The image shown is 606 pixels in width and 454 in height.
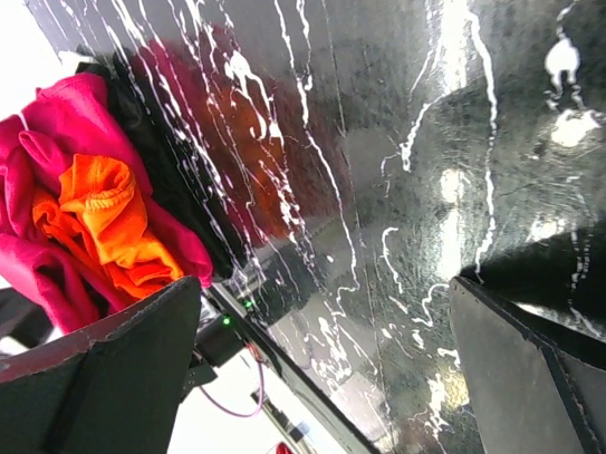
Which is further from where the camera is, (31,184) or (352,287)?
(31,184)

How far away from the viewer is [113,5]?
275 mm

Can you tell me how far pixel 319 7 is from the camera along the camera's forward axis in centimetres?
12.3

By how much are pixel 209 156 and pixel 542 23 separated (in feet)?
0.819

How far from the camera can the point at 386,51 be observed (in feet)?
0.369

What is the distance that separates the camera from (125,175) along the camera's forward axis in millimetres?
350

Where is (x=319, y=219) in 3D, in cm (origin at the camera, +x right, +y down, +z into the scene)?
(0.8, -0.4, 21.1)

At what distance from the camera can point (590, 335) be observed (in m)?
0.111

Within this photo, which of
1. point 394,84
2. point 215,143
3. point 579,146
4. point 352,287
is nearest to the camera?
point 579,146

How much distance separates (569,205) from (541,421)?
4.6 centimetres

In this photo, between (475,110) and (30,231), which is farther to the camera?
(30,231)

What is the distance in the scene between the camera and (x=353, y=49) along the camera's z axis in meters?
0.122

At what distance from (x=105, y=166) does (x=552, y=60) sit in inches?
13.37

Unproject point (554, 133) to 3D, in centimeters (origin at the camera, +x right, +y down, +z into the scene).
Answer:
(5.2, -1.9, 8.7)

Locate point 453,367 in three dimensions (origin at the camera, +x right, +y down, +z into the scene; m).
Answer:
(0.066, 0.062, 0.188)

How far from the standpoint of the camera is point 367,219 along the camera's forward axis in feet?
0.566

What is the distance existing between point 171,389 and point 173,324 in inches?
0.71

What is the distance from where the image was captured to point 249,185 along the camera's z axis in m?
0.268

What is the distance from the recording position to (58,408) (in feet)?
0.239

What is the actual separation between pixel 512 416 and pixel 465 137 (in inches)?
2.62

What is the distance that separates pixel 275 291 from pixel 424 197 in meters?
0.260

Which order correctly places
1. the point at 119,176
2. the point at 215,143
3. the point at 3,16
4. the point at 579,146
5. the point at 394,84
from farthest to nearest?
1. the point at 3,16
2. the point at 119,176
3. the point at 215,143
4. the point at 394,84
5. the point at 579,146

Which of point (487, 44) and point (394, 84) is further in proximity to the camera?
point (394, 84)
